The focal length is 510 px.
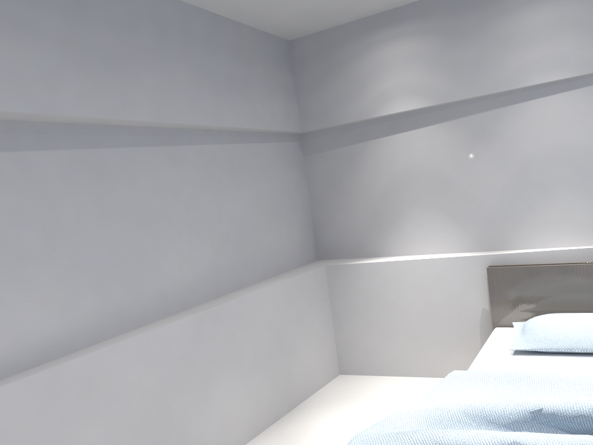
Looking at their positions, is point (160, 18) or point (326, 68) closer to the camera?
point (160, 18)

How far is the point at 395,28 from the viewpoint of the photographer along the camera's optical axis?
378 centimetres

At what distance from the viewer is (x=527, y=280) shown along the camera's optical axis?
3.39 metres

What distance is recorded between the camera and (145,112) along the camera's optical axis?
2.77 m

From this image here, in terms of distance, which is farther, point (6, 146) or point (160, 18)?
point (160, 18)

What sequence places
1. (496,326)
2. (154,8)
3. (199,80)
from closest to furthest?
(154,8)
(199,80)
(496,326)

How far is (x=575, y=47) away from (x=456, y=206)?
50.1 inches

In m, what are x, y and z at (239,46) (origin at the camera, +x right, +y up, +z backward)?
(-0.40, 1.23, -3.59)

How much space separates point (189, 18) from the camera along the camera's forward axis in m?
3.16

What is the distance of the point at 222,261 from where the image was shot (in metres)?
3.40

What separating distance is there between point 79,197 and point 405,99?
240 centimetres

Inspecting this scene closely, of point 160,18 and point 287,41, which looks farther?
point 287,41

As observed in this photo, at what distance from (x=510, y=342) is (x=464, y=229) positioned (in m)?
0.93

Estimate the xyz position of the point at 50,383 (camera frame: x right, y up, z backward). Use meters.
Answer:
(-1.07, -0.70, -2.22)

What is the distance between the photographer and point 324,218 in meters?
4.38

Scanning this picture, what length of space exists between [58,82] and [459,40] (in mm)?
2617

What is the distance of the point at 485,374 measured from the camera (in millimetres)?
2515

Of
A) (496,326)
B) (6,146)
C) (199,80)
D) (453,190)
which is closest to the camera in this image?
(6,146)

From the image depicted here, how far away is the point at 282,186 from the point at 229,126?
0.85m

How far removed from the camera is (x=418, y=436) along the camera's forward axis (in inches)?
72.9

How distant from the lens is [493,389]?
2.42 meters

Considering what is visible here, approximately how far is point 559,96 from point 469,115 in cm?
58

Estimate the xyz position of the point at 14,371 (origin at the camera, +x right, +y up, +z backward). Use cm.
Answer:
(-121, -64, -220)
